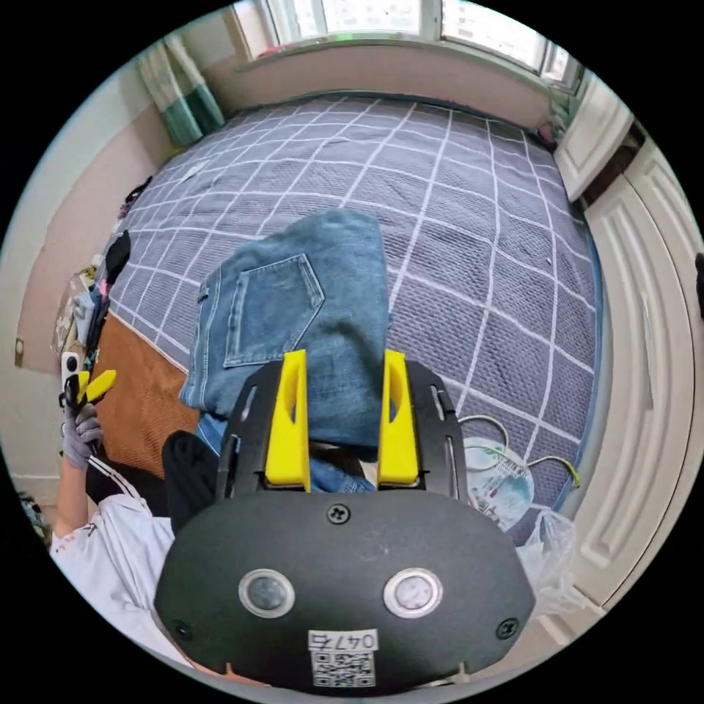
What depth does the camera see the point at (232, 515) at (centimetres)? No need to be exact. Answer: 4 cm, roughly.
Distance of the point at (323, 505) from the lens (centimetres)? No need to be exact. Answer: The point at (323, 505) sits about 5 cm away.
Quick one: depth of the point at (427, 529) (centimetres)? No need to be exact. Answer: Estimated at 4 cm.
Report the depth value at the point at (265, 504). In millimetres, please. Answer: Roughly 45 mm.
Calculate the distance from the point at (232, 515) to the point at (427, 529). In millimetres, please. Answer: Around 52 mm, point to point.
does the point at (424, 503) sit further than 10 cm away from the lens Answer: no
